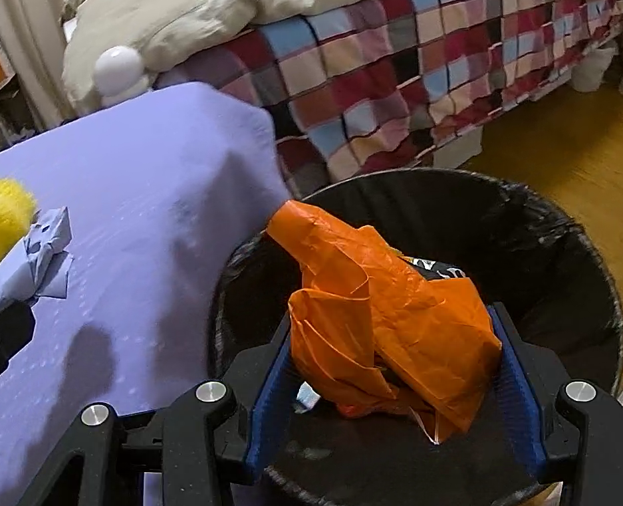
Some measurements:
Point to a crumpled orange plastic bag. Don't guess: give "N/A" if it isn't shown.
column 390, row 315

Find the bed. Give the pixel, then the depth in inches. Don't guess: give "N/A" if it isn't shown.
column 397, row 2, 22.1 inches

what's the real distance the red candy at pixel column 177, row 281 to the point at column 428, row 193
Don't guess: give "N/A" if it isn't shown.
N/A

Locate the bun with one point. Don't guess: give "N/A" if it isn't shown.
N/A

